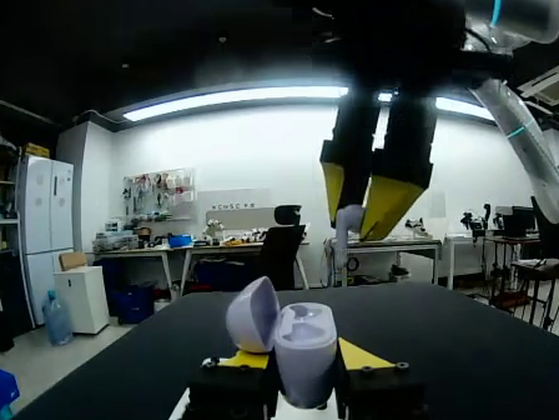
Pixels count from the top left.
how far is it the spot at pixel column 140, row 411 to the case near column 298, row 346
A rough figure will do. 0.2 meters
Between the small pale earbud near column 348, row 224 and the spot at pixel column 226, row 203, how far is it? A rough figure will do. 3.1 meters
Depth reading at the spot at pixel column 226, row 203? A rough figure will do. 3.2 meters
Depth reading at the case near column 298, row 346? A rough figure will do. 0.1 meters
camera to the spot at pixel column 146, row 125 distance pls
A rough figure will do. 3.4 meters
